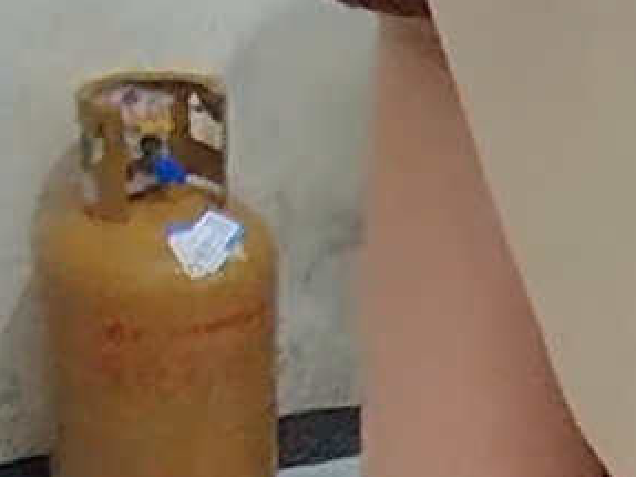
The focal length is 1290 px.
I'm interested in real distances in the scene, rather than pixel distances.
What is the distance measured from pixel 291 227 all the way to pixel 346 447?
1.170 feet

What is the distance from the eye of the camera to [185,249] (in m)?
1.584

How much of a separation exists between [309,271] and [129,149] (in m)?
0.464

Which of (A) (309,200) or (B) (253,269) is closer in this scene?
(B) (253,269)

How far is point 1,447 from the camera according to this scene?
195.2cm

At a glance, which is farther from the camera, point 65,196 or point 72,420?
point 65,196

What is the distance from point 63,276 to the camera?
1.617 m

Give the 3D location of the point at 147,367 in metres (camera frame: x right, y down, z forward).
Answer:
(-0.208, 0.156, 1.564)

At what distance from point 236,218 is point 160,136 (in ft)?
0.537

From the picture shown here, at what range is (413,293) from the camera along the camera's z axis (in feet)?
1.213

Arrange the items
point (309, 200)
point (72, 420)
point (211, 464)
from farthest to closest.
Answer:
point (309, 200) > point (211, 464) > point (72, 420)

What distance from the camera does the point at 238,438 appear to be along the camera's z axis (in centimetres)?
174.5

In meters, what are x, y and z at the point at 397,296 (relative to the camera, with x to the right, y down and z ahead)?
(0.023, 0.016, 0.373)

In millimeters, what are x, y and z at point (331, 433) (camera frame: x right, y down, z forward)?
(21, 305, 2026)

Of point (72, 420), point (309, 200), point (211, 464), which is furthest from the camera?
point (309, 200)

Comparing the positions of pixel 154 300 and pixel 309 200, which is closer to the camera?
pixel 154 300

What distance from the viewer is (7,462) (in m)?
1.965

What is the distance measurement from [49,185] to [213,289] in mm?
385

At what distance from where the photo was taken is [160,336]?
1576 mm

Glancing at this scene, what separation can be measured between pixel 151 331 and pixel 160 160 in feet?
0.756

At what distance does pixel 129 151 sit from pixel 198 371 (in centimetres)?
29.5

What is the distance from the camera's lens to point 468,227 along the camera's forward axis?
0.373 metres

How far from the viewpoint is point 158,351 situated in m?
1.570
